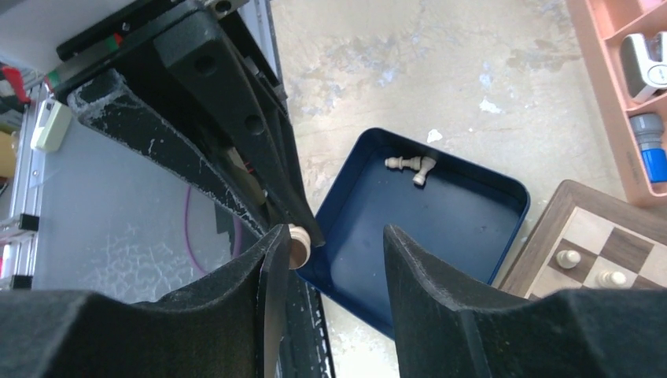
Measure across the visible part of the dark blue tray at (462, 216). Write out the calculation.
Real size ≈ 19.2 cm
Opposite edges: (327, 194), (492, 279)
Size in pixels = √((492 − 327)² + (279 − 194)²) = 186 px
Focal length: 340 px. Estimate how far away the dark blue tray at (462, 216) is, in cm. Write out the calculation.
Depth = focal length × real size / size in pixels = 340 × 19.2 / 186 = 35.1 cm
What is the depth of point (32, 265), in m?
0.59
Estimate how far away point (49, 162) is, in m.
0.65
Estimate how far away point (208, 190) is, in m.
0.16
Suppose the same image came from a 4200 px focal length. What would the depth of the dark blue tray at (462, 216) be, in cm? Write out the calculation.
Depth = focal length × real size / size in pixels = 4200 × 19.2 / 186 = 433.5 cm
